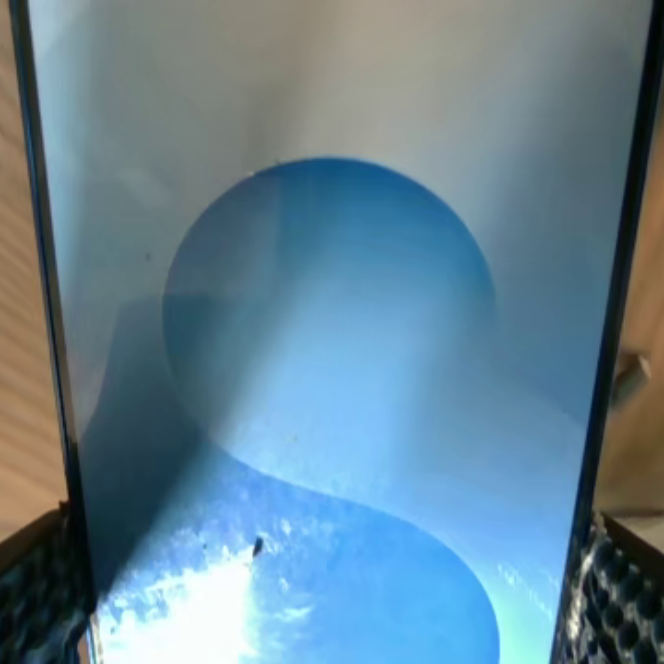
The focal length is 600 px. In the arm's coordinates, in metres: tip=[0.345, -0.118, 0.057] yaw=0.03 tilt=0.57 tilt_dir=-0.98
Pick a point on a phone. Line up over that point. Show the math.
Phone: pixel (340, 172)
Going straight down, the gripper lands at: (324, 544)
Offset right in the picture ≈ 0.011 m
Offset up in the picture ≈ 0.051 m
Picture right, in the arm's axes = (cos(yaw), sin(yaw)) = (cos(0.03), sin(0.03)) = (1.000, 0.030)
Picture up, in the arm's axes = (-sin(yaw), cos(yaw)) = (-0.030, 1.000)
Move = offset right * picture right + offset up * picture up = 0.011 * (1.000, 0.030) + 0.051 * (-0.030, 1.000) = (0.009, 0.051) m
Goal = tip + move = (0.345, -0.118) + (0.009, 0.051) = (0.354, -0.067) m
Distance to move = sqrt(0.009^2 + 0.051^2) = 0.052 m
Lined up before moving (within 0.02 m)? 0.052 >= 0.02, so no
